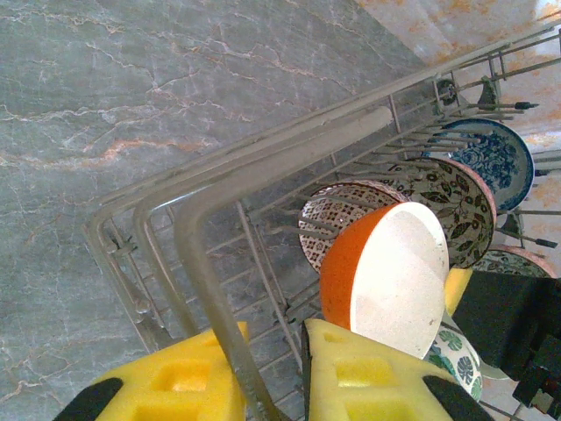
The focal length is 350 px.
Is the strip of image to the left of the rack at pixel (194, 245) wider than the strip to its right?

no

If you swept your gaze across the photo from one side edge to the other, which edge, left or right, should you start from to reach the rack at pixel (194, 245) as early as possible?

left

